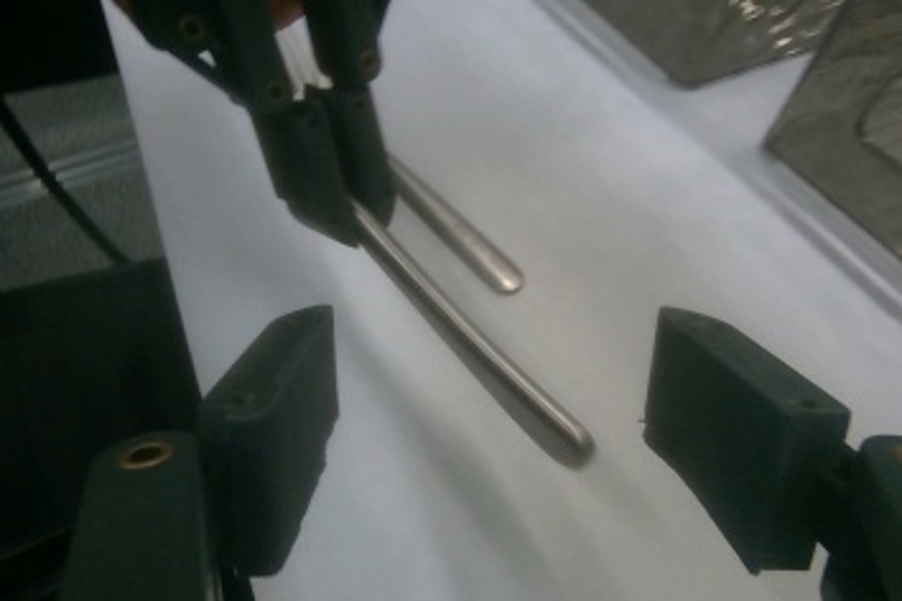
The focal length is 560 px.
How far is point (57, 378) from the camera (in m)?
0.268
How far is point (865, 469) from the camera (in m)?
0.062
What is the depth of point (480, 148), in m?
0.260
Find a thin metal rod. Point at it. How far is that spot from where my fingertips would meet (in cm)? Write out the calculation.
Where the fingertips would meet: pixel (486, 338), depth ≈ 11.2 cm
Thin metal rod: pixel (561, 436), depth ≈ 12.9 cm
Ahead = object depth - fingertip depth = 12.9 - 11.2 = 1.7 cm
Right of the fingertips ≈ 1.9 cm
Down from the fingertips ≈ 2.4 cm
Distance = √(ahead² + right² + down²) = √(1.7² + 1.9² + 2.4²) = 3.5 cm
